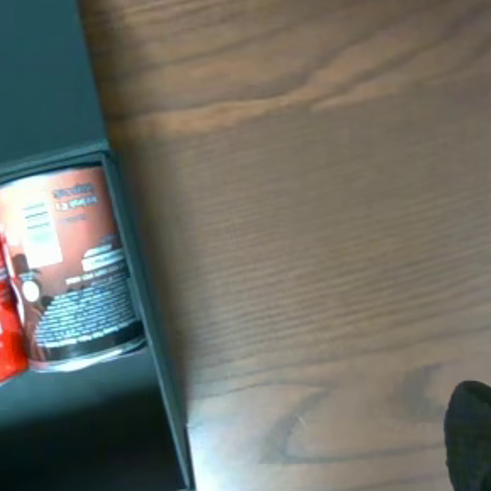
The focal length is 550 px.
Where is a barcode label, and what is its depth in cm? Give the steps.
Pixel: (43, 237)
Edges: (31, 206), (46, 265)
Apparent size = sqrt((46 - 31)^2 + (265 - 206)^2) = 61 px
Actual size: about 3.1 cm
Distance from the camera = focal length * actual size / apparent size = 550 * 3.1 / 61 = 28.0 cm
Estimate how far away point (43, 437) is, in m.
0.353
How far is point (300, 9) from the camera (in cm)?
34.9
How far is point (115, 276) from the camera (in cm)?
28.8
